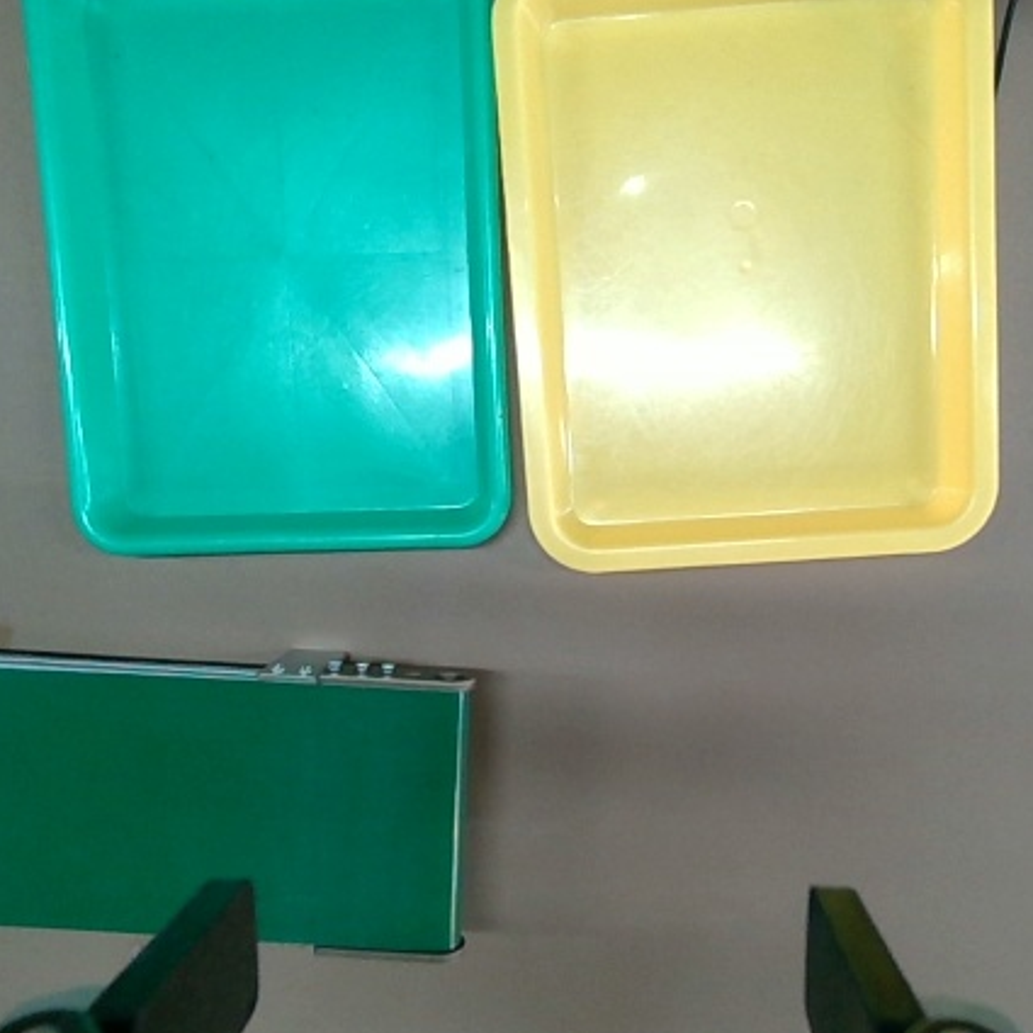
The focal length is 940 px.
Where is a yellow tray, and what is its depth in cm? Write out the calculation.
Location: (749, 164)
Edge pixels: (511, 276), (992, 272)
Apparent span = √((992 - 511)² + (276 - 272)²) = 481 px
True span ≈ 26.4 cm
Depth = focal length × true span / apparent span = 940 × 26.4 / 481 = 51.6 cm
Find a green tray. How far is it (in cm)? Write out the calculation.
Location: (268, 156)
Edge pixels: (52, 271), (499, 253)
Apparent span = √((499 - 52)² + (271 - 253)²) = 447 px
True span ≈ 25.1 cm
Depth = focal length × true span / apparent span = 940 × 25.1 / 447 = 52.8 cm
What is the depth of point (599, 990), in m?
0.599
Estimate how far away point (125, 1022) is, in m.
0.113
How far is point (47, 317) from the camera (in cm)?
54.7
